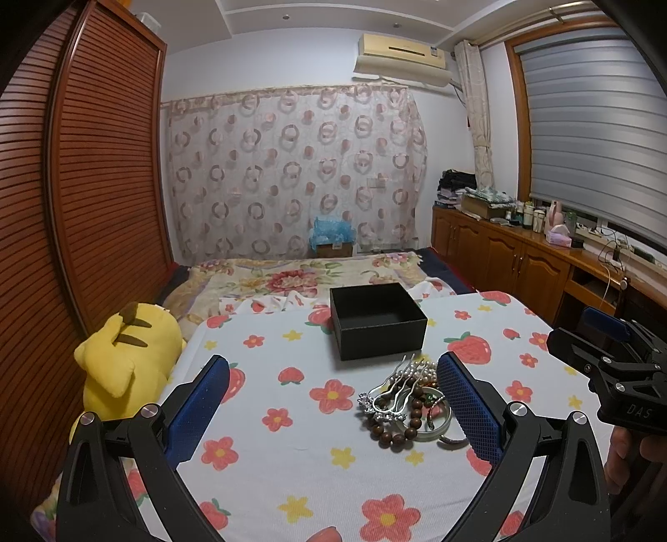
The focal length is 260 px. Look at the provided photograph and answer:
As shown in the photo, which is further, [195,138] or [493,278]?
[195,138]

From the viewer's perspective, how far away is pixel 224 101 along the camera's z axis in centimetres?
162.5

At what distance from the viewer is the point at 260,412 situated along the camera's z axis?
0.274 meters

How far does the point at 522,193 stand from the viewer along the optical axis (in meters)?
1.541

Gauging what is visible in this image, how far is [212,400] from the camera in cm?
8.9

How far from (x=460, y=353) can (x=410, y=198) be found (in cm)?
208.6

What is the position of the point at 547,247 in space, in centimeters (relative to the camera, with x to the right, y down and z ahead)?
(119.3, -20.0, 105.2)

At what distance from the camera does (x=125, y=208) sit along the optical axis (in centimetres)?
75.8

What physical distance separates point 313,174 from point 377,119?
0.765 m

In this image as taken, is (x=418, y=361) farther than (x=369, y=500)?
Yes

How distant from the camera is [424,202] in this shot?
225.4 cm

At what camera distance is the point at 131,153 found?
2.428 feet

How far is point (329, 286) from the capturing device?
4.108ft

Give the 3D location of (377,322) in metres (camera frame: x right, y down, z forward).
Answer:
(0.079, 0.068, 0.447)

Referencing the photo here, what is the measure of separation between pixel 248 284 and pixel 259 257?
3.303 feet

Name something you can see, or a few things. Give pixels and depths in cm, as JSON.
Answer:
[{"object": "yellow plush toy", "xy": [121, 361], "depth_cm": 40.4}]

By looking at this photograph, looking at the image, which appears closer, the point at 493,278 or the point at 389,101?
the point at 493,278

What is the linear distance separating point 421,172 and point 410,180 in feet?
0.468
